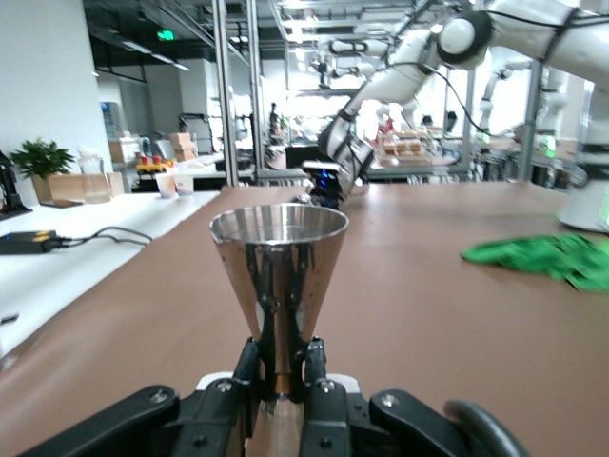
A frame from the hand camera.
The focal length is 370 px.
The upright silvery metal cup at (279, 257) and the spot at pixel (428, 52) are 37 in apart.
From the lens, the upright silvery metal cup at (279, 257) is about 4 in away.
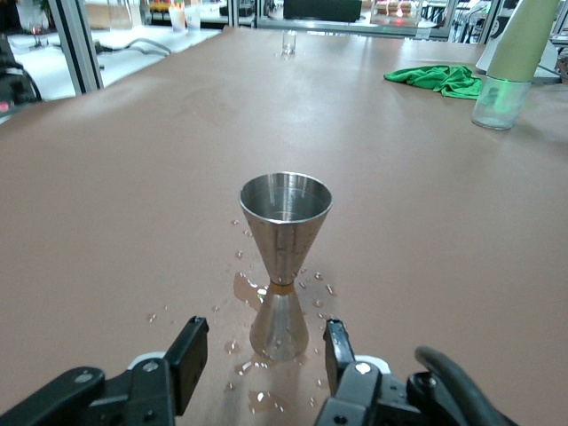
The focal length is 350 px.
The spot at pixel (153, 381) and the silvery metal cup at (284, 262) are 3 in apart.
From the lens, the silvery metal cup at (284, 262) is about 7 in away.
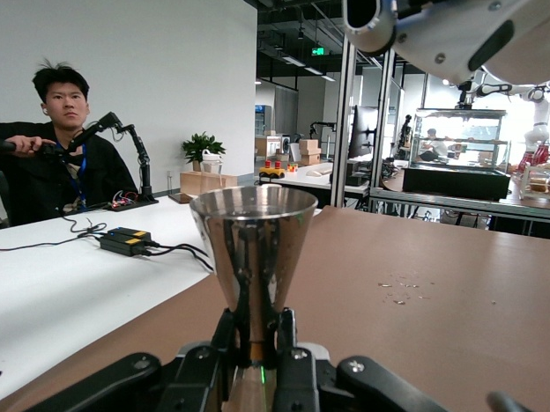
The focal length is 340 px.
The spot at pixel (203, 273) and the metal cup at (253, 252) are 25 in apart.
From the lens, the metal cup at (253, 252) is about 5 in away.
